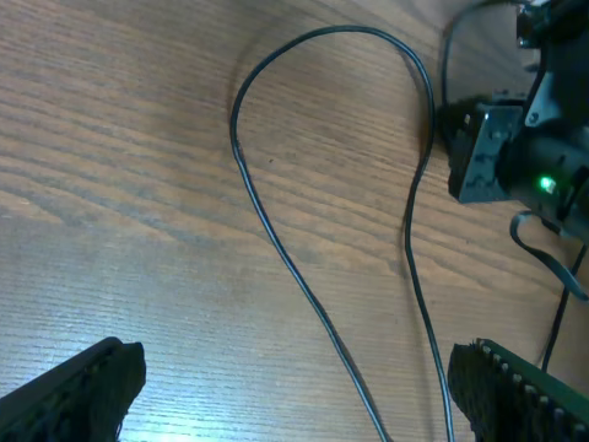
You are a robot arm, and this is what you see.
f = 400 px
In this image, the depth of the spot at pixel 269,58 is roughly 0.303 m.
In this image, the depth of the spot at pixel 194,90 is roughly 0.286 m.
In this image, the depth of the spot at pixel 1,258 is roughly 0.248 m.
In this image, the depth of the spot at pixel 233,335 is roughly 0.289 m.
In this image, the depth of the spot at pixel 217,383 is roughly 0.285 m.
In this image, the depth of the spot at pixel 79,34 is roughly 0.265 m.
